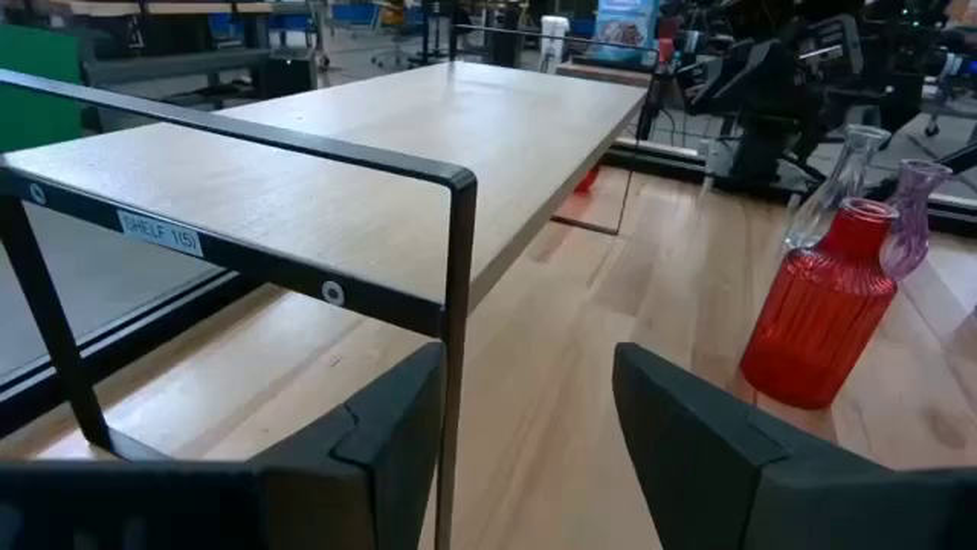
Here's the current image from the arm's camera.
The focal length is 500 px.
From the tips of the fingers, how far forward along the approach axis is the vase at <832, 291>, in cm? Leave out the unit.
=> 16.4
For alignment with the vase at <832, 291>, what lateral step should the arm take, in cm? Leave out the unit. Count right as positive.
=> 18.3
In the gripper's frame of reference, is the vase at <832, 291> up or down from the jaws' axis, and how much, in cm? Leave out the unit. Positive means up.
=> -4.6
